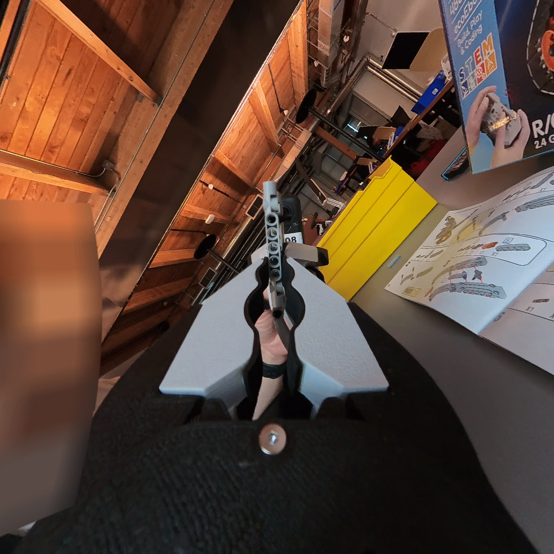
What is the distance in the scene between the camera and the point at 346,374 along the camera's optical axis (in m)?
0.068

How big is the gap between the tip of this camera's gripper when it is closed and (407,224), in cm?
30.7

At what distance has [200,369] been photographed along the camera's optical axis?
69mm

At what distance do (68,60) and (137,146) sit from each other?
2.834 ft

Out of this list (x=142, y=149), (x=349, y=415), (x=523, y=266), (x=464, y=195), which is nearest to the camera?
(x=349, y=415)

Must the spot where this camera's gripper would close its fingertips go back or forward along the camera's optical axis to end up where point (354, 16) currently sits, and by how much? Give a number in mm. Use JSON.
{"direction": "forward", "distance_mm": 4392}

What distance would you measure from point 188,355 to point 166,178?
3343 millimetres

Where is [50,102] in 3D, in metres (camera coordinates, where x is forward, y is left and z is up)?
(2.119, 2.061, 1.590)

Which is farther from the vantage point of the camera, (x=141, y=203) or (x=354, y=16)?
(x=354, y=16)

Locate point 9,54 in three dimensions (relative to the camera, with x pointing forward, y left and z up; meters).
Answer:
(1.447, 1.666, 1.382)

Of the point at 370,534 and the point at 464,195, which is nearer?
the point at 370,534

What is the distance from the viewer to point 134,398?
62 millimetres

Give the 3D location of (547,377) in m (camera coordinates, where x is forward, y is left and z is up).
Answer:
(0.102, -0.119, -0.044)

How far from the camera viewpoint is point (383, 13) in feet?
15.841

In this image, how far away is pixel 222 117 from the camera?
2658mm

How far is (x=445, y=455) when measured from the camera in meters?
0.051

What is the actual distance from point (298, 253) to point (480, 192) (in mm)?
237

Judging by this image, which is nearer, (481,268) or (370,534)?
(370,534)

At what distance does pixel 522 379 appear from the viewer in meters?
0.110

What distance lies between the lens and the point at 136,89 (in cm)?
267.7

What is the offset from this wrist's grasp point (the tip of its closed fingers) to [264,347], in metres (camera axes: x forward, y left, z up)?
(0.133, 0.014, -0.100)

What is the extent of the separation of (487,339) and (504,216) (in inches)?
3.88

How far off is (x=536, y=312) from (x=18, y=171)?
315.1cm

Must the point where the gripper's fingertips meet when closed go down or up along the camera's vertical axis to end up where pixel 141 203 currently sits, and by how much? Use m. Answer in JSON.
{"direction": "up", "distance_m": 0.925}

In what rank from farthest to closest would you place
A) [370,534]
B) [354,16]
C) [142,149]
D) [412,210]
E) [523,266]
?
[354,16]
[142,149]
[412,210]
[523,266]
[370,534]

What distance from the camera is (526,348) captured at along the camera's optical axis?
0.360ft

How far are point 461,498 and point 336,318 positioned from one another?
52 millimetres
